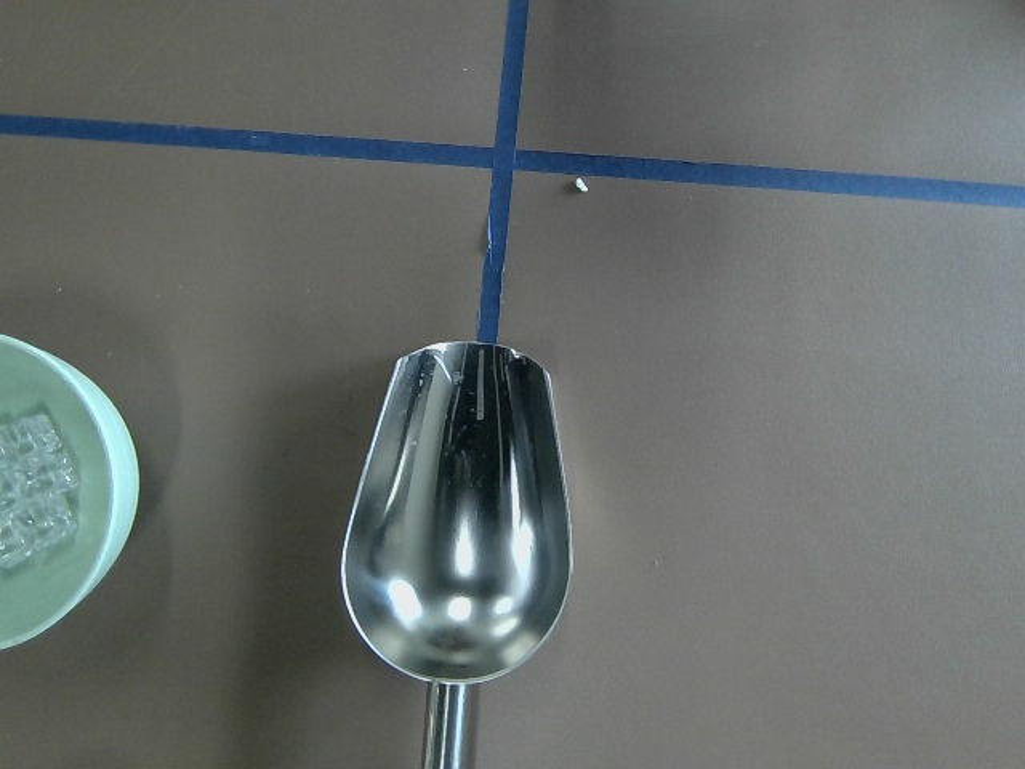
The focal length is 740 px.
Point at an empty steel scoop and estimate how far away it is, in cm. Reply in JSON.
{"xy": [460, 513], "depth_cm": 32.3}
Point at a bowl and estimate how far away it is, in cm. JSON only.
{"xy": [79, 535], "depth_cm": 35.4}
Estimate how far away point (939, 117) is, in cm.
34.6
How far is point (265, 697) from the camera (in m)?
0.357
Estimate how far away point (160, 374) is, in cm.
36.4
